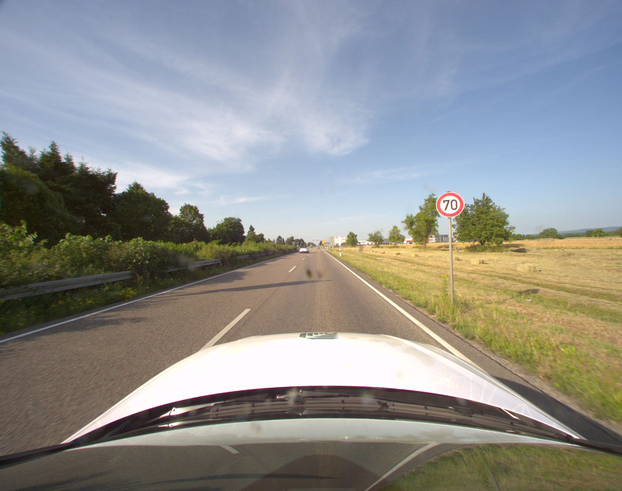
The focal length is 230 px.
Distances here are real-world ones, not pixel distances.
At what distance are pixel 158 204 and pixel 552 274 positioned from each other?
42.7 meters

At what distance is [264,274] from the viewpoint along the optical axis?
12.7 meters

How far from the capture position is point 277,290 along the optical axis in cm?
809

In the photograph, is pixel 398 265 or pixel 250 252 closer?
pixel 398 265

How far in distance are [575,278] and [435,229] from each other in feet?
101

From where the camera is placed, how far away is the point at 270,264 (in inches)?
757

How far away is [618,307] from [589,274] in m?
7.69

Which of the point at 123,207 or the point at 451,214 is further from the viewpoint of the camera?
the point at 123,207

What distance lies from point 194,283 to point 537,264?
70.0ft

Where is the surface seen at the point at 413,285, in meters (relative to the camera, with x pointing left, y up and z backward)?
(-3.63, -1.50, -8.59)

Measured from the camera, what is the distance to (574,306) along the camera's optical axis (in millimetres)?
6402

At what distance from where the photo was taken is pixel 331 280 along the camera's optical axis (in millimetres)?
10177

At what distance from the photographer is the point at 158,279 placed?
350 inches

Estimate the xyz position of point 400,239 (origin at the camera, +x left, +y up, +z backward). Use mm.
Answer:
(-25667, 1489, -70549)

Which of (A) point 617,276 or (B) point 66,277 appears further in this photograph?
(A) point 617,276

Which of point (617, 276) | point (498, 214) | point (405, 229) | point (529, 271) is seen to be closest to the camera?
point (617, 276)

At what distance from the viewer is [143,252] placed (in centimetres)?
860

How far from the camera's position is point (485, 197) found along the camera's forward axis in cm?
2972

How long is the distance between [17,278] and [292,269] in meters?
11.0

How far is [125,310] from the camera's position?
5687 mm

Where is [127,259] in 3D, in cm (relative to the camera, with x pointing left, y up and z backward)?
(668, -55, -828)

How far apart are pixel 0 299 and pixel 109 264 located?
310cm

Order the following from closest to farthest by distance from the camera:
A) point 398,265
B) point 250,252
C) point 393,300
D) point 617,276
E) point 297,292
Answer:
1. point 393,300
2. point 297,292
3. point 617,276
4. point 398,265
5. point 250,252
